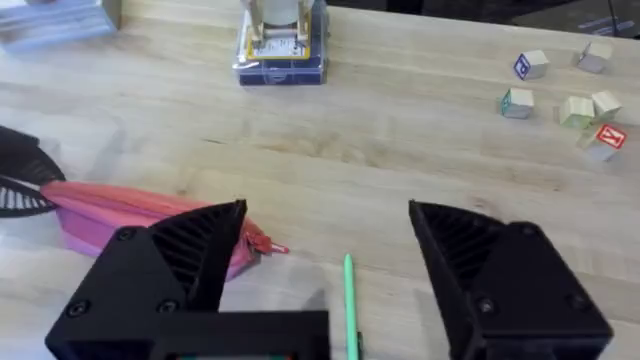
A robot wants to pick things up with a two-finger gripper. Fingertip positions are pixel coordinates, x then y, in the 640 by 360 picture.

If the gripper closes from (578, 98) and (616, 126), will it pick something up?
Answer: Yes

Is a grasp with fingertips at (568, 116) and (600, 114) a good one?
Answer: No

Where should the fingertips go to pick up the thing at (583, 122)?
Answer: [[554, 117], [617, 118]]

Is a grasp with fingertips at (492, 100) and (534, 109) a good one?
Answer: Yes

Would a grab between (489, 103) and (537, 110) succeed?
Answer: Yes

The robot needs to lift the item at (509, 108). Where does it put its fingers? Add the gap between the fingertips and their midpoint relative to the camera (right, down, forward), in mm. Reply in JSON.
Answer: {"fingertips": [[494, 106], [534, 110]], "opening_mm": 54, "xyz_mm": [270, -94, 519]}

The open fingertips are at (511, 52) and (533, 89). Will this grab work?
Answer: Yes

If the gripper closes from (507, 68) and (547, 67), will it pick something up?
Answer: Yes

